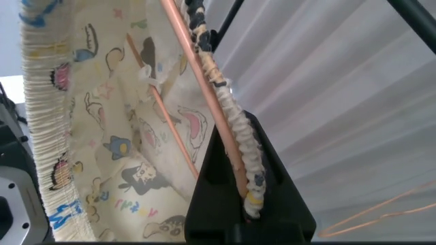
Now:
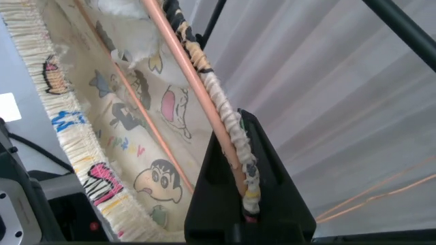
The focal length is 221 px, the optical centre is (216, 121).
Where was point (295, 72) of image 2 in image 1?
[308, 75]
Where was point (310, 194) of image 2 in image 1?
[313, 199]
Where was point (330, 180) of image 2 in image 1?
[336, 187]
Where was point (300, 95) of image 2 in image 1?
[311, 99]
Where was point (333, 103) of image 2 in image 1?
[345, 109]
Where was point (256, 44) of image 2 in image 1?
[269, 44]
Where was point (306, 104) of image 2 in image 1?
[316, 108]
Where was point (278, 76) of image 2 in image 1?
[290, 78]
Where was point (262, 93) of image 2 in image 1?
[272, 94]
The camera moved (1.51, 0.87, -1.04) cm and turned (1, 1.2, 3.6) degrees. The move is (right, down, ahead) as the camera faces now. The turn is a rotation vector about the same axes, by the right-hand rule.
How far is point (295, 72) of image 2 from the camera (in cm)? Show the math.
Same point in image 1: (308, 75)
Lens distortion: small
With the camera's turn undone = (308, 75) rotated by (-1, -1.2, -3.6) degrees = (299, 74)
Shift in x = 299 - 295 = 4 px, too small to triangulate
Depth by eye ≈ 103.3 cm
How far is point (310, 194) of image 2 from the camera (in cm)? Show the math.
Same point in image 1: (313, 199)
Lens distortion: small
With the camera's turn undone = (313, 199) rotated by (-1, -1.2, -3.6) degrees = (313, 197)
Shift in x = 313 - 310 = 3 px, too small to triangulate
Depth by eye ≈ 122.1 cm
